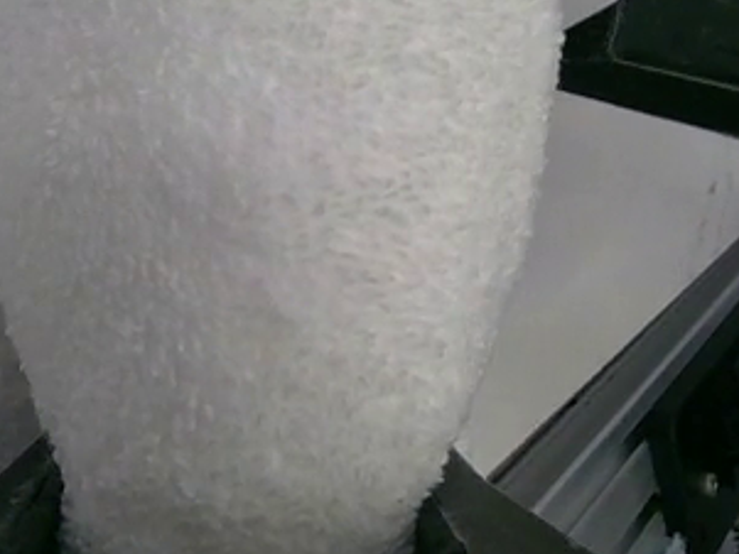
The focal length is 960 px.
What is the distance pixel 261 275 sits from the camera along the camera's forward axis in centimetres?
9.6

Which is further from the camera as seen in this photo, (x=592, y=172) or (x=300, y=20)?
(x=592, y=172)

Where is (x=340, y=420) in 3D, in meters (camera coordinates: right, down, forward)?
(-0.003, 0.015, 0.099)

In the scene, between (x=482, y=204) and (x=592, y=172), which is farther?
(x=592, y=172)

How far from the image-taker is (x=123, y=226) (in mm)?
96

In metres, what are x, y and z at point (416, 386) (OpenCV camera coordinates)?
(0.005, 0.012, 0.104)

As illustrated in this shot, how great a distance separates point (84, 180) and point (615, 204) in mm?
293

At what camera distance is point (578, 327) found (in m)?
0.336

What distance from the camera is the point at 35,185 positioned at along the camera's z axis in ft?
0.323

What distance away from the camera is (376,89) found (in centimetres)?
9.9

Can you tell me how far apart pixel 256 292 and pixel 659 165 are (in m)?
0.334

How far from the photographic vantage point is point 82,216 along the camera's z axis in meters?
0.097

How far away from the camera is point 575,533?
323 mm

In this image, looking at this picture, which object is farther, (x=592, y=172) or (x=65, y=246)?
(x=592, y=172)

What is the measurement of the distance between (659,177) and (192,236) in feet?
1.100

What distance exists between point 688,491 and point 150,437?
322 millimetres

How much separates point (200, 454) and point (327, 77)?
4.1cm

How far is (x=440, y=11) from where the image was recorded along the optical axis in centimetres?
10.2

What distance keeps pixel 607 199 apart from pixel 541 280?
62mm

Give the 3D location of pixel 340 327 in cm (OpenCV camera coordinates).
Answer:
(-0.3, 0.5, 9.9)

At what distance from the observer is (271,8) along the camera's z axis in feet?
0.312
